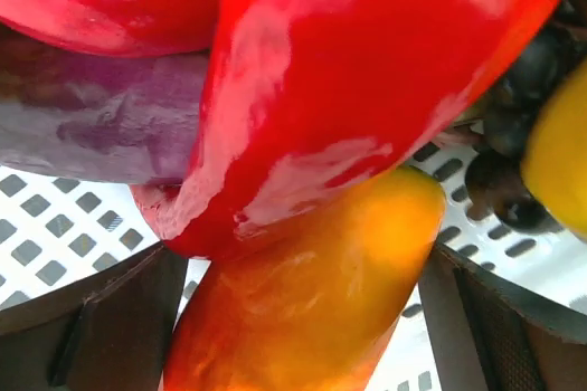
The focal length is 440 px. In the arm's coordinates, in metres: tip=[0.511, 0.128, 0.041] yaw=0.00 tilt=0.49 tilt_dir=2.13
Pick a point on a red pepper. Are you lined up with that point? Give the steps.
Red pepper: pixel (308, 115)
Spot straight below the gripper: (299, 248)
Offset right in the picture ≈ 0.021 m
Offset up in the picture ≈ 0.066 m
Picture right, in the arm's axes = (cos(yaw), sin(yaw)) = (cos(0.00), sin(0.00)) = (1.000, 0.000)
Picture up, in the arm's axes = (-sin(yaw), cos(yaw)) = (0.000, 1.000)
Move = offset right · picture right + offset up · picture up = 0.021 · (1.000, 0.000) + 0.066 · (0.000, 1.000) = (0.021, 0.066) m
Goal = tip + move = (0.511, 0.128) + (0.021, 0.066) = (0.532, 0.194) m
Distance to move = √(0.021² + 0.066²) = 0.069 m
Lined up (within 0.02 m)? 0.069 ≥ 0.02, so no
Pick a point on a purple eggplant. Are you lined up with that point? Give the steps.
Purple eggplant: pixel (39, 107)
Spot straight below the gripper: (299, 248)
Offset right in the picture ≈ -0.059 m
Offset up in the picture ≈ 0.053 m
Picture right, in the arm's axes = (cos(yaw), sin(yaw)) = (cos(0.00), sin(0.00)) = (1.000, 0.000)
Picture up, in the arm's axes = (-sin(yaw), cos(yaw)) = (0.000, 1.000)
Move = offset right · picture right + offset up · picture up = -0.059 · (1.000, 0.000) + 0.053 · (0.000, 1.000) = (-0.059, 0.053) m
Goal = tip + move = (0.511, 0.128) + (-0.059, 0.053) = (0.452, 0.181) m
Distance to move = √((-0.059)² + 0.053²) = 0.079 m
Lined up (within 0.02 m)? 0.079 ≥ 0.02, so no
